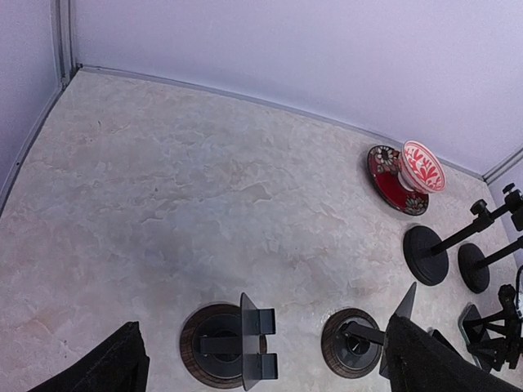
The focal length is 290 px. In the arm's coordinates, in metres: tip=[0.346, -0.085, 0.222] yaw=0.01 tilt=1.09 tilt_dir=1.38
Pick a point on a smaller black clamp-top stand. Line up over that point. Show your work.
Smaller black clamp-top stand: pixel (222, 339)
Where the gripper would land: (193, 356)
Gap right in the picture ≈ 0.022 m
Gap up in the picture ≈ 0.017 m
Picture right, in the arm's axes = (cos(yaw), sin(yaw)) = (cos(0.01), sin(0.01)) = (1.000, 0.010)
Picture up, in the arm's axes = (-sin(yaw), cos(yaw)) = (-0.010, 1.000)
Move = gap right × picture right + gap up × picture up = 0.022 × (1.000, 0.010) + 0.017 × (-0.010, 1.000) = (0.022, 0.017) m
Goal = tip + move = (0.346, -0.085) + (0.022, 0.017) = (0.368, -0.068) m
Length of the move = √(0.022² + 0.017²) = 0.028 m
Lined up before moving (within 0.02 m)? 0.028 ≥ 0.02, so no
